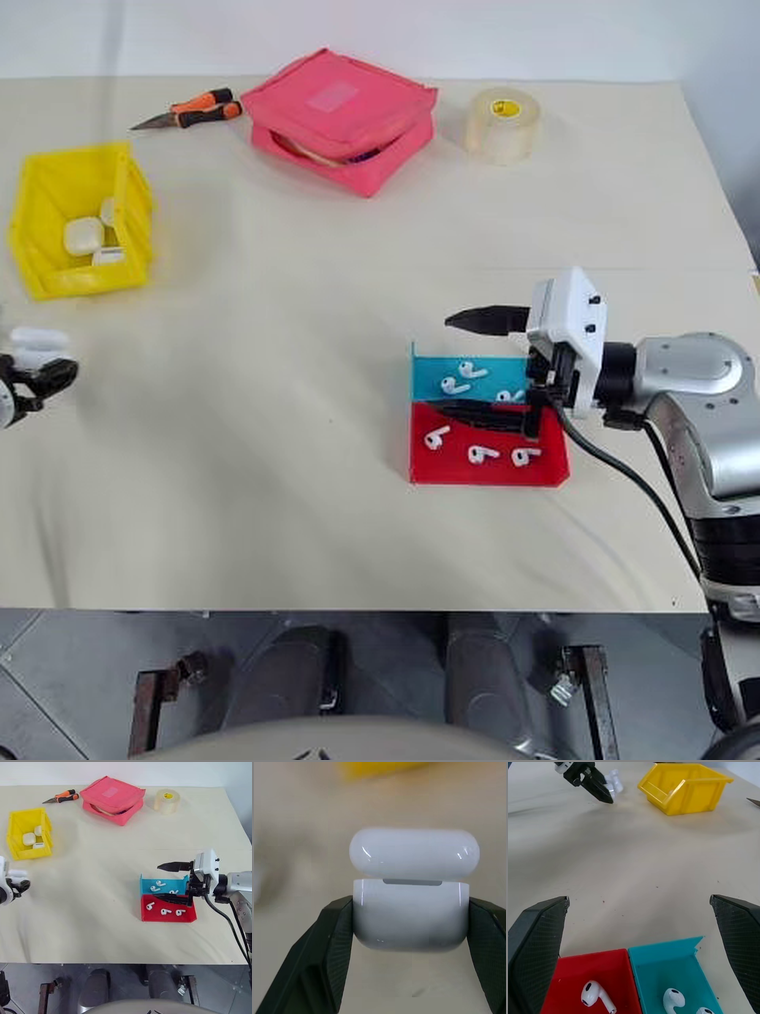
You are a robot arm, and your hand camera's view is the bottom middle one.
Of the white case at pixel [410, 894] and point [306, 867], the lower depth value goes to the white case at pixel [410, 894].
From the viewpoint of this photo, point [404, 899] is 83 millimetres away.
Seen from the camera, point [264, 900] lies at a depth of 156 millimetres.
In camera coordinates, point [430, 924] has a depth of 80 millimetres.
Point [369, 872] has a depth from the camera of 83 millimetres.
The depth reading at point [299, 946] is 67 millimetres.
